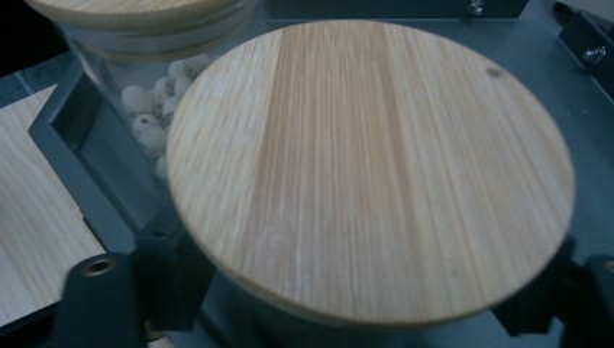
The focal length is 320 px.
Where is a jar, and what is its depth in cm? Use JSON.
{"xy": [141, 42], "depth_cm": 7.5}
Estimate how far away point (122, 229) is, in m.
0.105
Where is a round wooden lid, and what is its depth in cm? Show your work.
Position in the image: (371, 171)
Edges: (170, 173), (572, 173)
Span in pixels = 572 - 170 = 402 px
Actual span ≈ 5.2 cm
Depth = focal length * actual span / span in pixels = 320 * 5.2 / 402 = 4.1 cm
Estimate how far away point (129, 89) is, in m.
0.091
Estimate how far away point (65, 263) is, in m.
0.231
